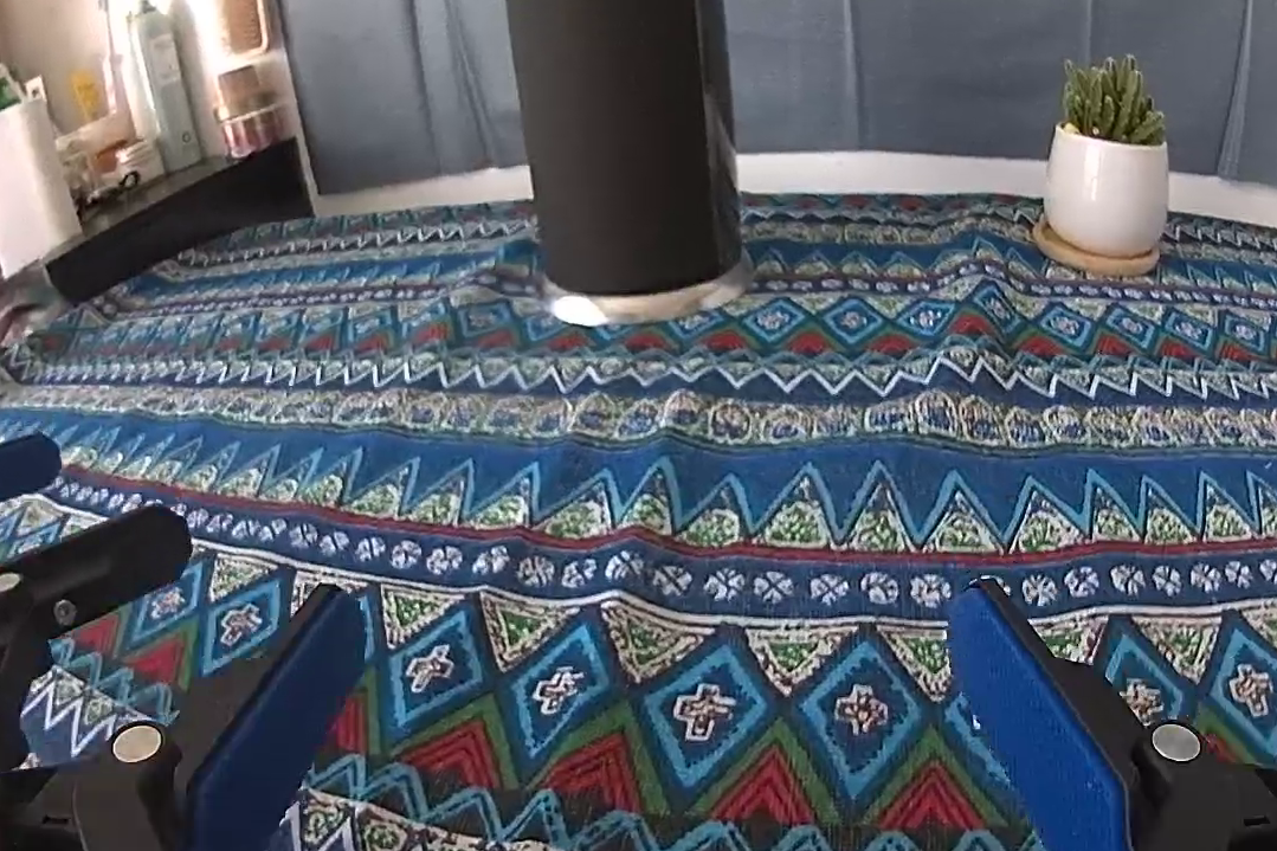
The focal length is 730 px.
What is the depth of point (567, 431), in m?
0.273
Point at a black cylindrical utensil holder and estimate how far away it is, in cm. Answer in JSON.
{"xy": [625, 97], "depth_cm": 30.7}
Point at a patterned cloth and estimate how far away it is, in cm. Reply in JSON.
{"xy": [651, 812], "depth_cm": 13.8}
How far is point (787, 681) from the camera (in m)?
0.165
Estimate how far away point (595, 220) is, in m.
0.339
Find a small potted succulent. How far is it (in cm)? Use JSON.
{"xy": [1105, 182], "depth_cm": 33.3}
